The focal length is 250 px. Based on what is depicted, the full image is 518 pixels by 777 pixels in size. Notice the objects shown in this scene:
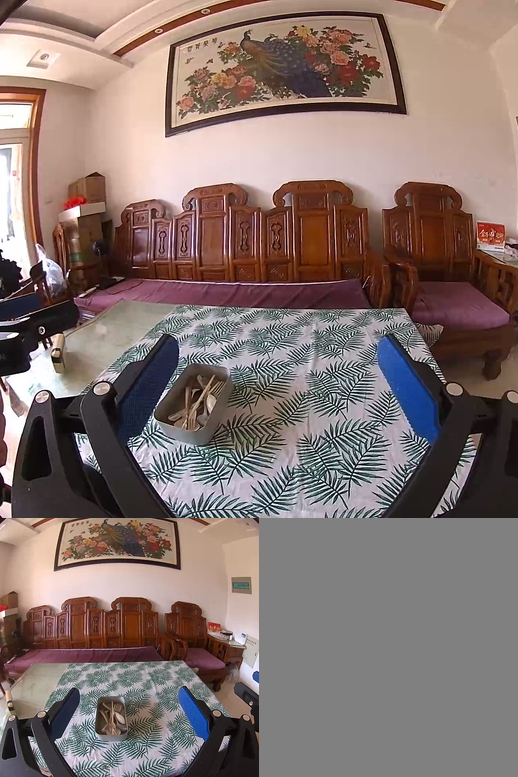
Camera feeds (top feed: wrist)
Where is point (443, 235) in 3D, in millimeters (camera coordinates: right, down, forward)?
(1192, -172, 1265)

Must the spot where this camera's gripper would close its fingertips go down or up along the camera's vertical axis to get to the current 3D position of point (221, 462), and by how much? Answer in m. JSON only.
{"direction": "down", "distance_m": 0.329}

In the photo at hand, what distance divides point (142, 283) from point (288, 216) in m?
1.212

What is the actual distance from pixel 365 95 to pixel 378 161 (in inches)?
19.27

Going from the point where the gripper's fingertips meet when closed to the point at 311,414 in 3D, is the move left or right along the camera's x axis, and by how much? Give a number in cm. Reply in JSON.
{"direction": "right", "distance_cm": 9.6}

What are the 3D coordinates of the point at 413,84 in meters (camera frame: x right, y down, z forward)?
(1.056, -1.268, 1.144)

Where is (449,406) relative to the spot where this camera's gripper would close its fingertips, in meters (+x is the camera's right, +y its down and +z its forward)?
(0.052, 0.008, -0.075)

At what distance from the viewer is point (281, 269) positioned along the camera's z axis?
1586mm

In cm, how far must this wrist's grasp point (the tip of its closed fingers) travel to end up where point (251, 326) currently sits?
74.0

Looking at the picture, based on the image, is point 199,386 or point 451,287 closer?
point 199,386

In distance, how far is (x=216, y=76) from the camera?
148.7cm

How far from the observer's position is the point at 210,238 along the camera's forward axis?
5.669 ft

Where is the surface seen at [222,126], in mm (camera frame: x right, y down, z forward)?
(-281, -968, 1604)

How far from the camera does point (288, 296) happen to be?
131.8cm

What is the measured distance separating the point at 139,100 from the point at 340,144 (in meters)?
1.810

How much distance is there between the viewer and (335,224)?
1482 millimetres

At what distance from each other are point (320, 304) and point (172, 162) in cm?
153.0

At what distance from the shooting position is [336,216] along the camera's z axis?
1.479 meters

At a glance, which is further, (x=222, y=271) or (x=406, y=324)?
(x=222, y=271)

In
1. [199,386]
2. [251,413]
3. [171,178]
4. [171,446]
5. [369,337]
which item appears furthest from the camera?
[171,178]

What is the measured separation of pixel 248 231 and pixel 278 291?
18.94 inches

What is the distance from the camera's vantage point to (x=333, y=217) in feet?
4.864

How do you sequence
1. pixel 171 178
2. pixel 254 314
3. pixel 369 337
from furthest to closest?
pixel 171 178 > pixel 254 314 > pixel 369 337

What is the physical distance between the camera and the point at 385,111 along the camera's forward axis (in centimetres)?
126.1

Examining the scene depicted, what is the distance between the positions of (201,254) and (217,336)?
1.041 meters

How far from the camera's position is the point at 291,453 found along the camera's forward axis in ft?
1.131

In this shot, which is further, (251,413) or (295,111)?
(295,111)
